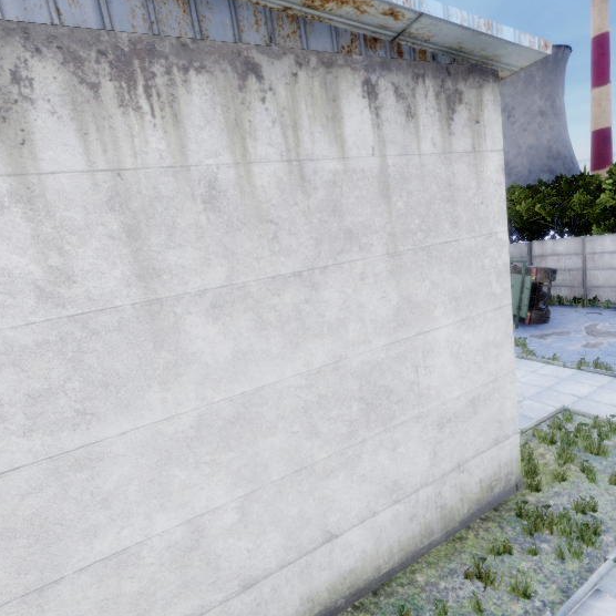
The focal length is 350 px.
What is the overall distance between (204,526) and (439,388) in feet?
13.7

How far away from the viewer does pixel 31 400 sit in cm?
340

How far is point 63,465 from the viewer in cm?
357

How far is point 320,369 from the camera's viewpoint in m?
4.95

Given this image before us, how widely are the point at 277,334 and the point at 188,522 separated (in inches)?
99.9

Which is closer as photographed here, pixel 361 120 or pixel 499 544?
pixel 361 120

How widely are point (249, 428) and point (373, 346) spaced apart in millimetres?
2167

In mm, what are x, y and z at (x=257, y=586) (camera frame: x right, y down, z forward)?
(-694, 3801, 4726)

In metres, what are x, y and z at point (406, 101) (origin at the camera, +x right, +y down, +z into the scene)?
(1.42, -3.02, 5.31)

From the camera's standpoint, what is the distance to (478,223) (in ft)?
20.4

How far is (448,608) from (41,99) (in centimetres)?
820

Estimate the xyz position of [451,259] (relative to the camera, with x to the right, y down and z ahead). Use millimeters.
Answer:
(2373, -794, 5996)

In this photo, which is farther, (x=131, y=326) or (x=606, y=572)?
(x=606, y=572)

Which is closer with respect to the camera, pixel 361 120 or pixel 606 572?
pixel 361 120

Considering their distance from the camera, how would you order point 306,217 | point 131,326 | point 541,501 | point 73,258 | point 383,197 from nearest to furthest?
point 73,258 < point 131,326 < point 306,217 < point 383,197 < point 541,501

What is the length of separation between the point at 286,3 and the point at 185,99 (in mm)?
1699

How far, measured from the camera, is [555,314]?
19.5 metres

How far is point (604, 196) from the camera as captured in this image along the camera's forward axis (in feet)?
66.5

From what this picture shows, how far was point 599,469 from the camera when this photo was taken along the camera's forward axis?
7.71 m

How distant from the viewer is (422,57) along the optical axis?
5399 mm

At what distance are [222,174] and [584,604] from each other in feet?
25.2

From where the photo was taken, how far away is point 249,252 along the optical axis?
14.3 ft

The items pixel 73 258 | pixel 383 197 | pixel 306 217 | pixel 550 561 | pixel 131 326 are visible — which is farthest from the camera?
pixel 550 561
